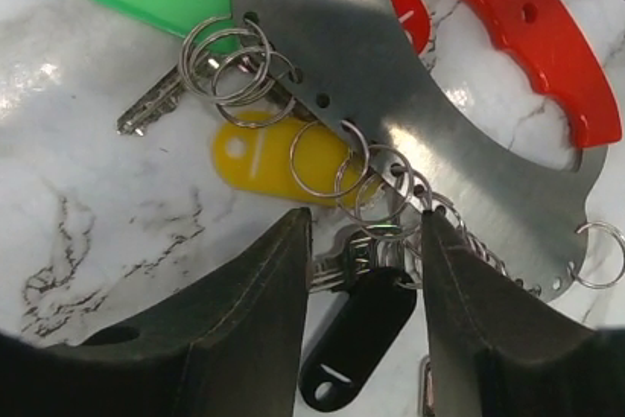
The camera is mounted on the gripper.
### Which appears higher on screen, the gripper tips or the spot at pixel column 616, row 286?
the gripper tips

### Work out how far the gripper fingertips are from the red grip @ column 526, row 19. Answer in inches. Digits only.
3.8

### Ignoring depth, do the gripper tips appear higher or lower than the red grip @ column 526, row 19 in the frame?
lower

